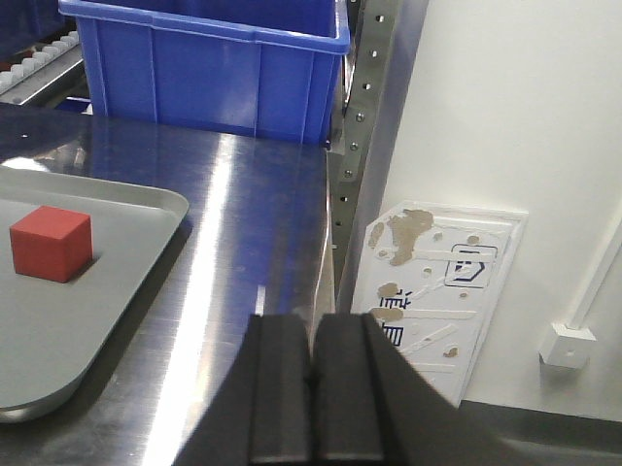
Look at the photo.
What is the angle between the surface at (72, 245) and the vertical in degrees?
3°
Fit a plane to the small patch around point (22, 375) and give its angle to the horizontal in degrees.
2°
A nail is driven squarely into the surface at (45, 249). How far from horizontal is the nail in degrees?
2°
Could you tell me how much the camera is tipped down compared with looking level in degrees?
30°
